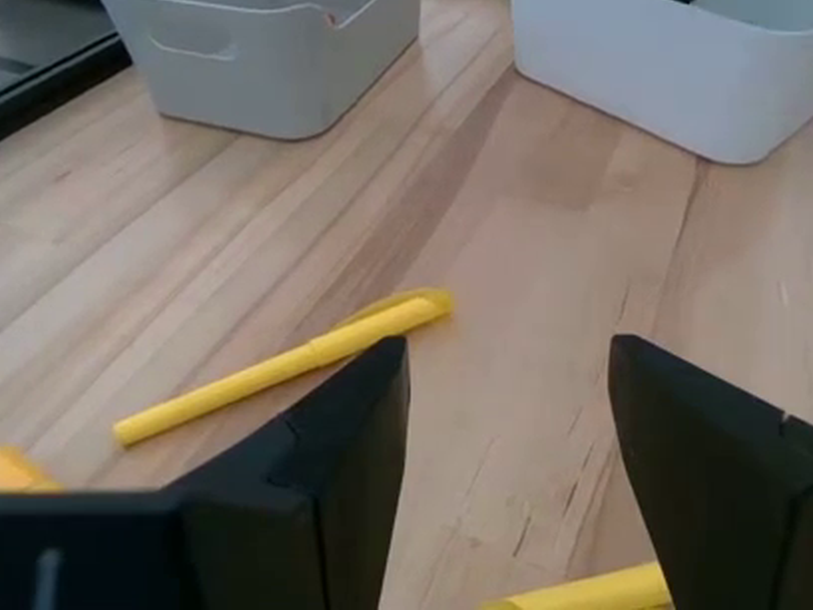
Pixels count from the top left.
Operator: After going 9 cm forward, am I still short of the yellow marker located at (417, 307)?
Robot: Yes.
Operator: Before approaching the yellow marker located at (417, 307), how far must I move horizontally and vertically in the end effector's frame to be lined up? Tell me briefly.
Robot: It's 2.6 cm to the left and 5.6 cm down.
